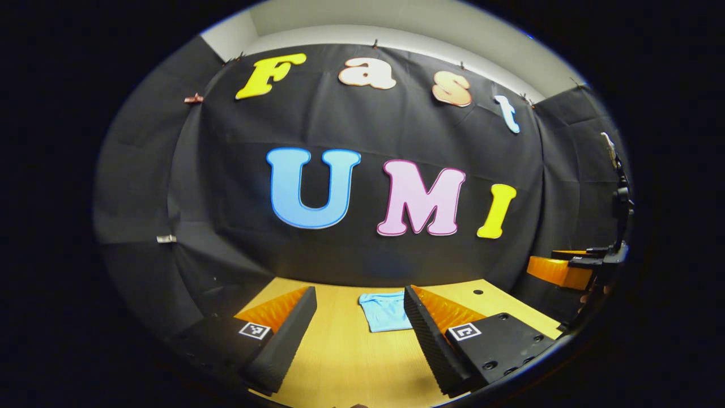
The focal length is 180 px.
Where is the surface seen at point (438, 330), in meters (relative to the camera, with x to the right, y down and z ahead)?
(0.039, 0.075, 0.072)

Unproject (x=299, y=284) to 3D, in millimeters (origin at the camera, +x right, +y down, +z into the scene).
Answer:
(-300, 386, 717)

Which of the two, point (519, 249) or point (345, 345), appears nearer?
point (345, 345)

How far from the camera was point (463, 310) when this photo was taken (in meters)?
0.09

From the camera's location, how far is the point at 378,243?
2.221 ft

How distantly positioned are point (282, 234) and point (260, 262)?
222mm

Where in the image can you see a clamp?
[617,198]

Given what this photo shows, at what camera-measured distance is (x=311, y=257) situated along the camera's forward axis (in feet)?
2.26

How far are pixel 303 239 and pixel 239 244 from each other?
0.970 ft

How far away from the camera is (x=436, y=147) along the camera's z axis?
0.64 meters

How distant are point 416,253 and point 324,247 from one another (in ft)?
1.19

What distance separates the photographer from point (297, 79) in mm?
542

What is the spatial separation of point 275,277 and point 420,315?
0.84 m

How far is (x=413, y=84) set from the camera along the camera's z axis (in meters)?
0.61

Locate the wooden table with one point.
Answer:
(351, 362)

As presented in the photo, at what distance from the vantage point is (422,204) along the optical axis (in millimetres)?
659

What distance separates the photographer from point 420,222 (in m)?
0.67

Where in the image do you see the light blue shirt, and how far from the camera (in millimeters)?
[385,310], 563 millimeters

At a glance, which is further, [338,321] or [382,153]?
[382,153]

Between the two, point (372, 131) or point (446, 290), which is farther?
point (446, 290)
